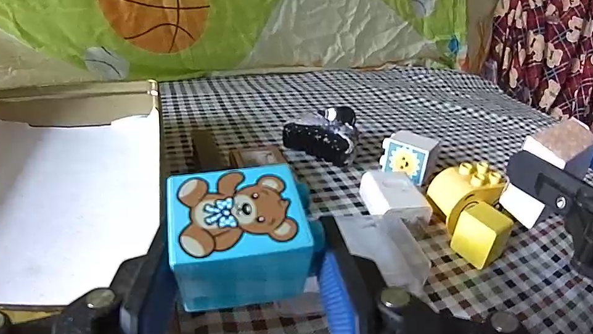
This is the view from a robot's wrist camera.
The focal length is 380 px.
(1) Which side should I shove the yellow duck block at pixel 481,233 from, right or left, so it slides out of the frame across the more distant side edge?
Solution: right
(2) Which way should the yellow duck block at pixel 481,233 slide to reach the farther side edge of the photo, right or left?
Solution: left
